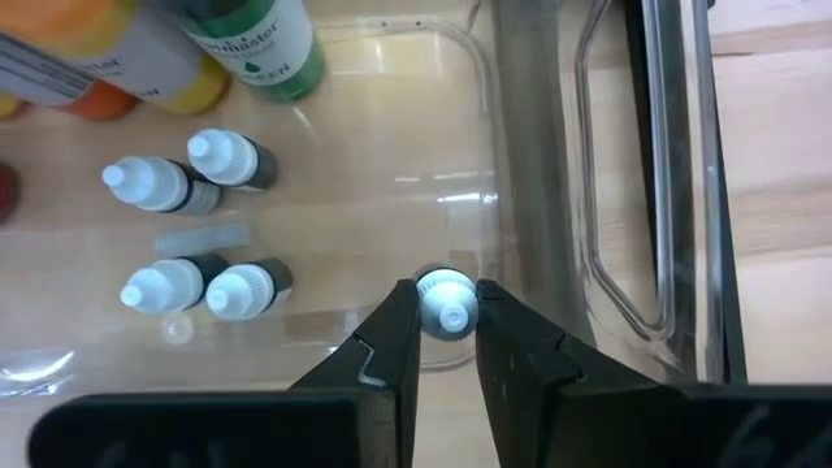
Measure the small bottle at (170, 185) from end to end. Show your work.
Actual size ≈ 4.4 cm
Edges: (101, 177), (218, 192)
Size in the image = √((218 − 101)² + (192 − 177)²) = 118 px
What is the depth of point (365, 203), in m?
0.18
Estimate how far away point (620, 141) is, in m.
0.18
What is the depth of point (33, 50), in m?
0.13
